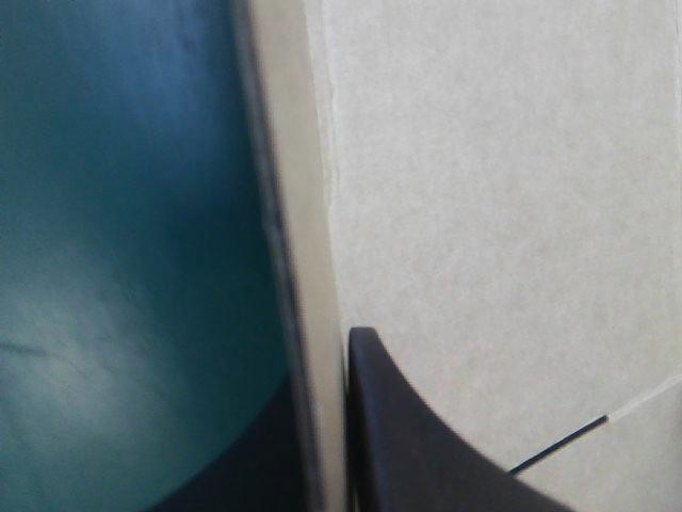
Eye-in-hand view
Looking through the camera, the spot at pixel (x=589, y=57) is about twenty-three centimetres away.
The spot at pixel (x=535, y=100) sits twenty-three centimetres from the camera.
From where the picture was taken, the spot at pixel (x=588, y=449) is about twenty-five centimetres away.
